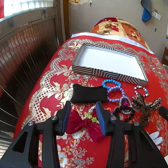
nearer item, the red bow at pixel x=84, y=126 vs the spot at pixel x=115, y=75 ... the red bow at pixel x=84, y=126
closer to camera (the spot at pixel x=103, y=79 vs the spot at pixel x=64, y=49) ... the spot at pixel x=103, y=79
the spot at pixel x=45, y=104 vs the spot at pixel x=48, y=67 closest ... the spot at pixel x=45, y=104
